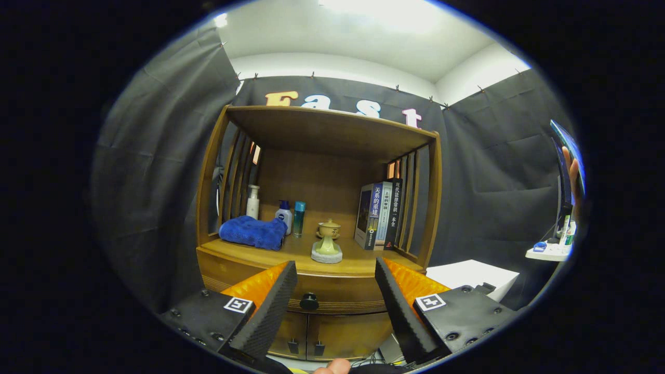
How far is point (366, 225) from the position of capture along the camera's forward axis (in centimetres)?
53.4

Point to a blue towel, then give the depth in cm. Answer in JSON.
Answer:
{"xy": [253, 231], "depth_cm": 37.6}

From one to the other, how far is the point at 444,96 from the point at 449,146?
0.906m

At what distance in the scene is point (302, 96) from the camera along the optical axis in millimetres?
1056

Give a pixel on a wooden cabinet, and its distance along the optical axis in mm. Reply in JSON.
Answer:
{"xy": [317, 208], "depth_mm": 671}

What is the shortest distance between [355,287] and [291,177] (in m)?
0.527

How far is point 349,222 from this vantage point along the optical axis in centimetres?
67.7

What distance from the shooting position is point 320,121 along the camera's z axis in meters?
0.389

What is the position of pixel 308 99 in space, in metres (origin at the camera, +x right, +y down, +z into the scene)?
(-0.208, -0.733, 1.035)

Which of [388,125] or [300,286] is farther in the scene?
[388,125]

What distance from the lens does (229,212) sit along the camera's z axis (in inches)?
17.15

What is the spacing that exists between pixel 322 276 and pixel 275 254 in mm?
145

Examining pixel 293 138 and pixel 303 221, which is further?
pixel 303 221

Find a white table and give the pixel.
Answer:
(475,272)

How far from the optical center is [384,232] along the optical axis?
503mm

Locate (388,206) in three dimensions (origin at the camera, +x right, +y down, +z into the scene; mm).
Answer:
(161, 65, 510)

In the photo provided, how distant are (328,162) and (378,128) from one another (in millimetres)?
332

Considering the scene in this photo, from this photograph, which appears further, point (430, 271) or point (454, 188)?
point (454, 188)

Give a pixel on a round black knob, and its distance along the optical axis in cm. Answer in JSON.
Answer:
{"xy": [309, 301], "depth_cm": 26.4}

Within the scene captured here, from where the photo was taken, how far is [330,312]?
0.277 m

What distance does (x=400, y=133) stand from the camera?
1.326 feet

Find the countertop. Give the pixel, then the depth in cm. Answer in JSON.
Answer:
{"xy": [291, 254], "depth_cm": 39.2}
